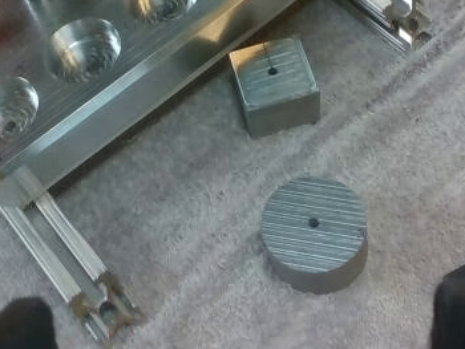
### Tell me the distance from the viewpoint to the round grey disc at [314, 218].
15 inches.

### Where along the depth axis is the small grey block at [275, 82], counting from the camera?
17 inches.

### Not the length, the width: how wide is the round grey disc at [314, 218]?
2 inches.

### Tell me how far it is between the round grey disc at [314, 218] and the small grey block at [275, 82].
3 inches.

### Before I pick it up, is the small grey block at [275, 82] wider than 4 inches? (yes/no)
No.

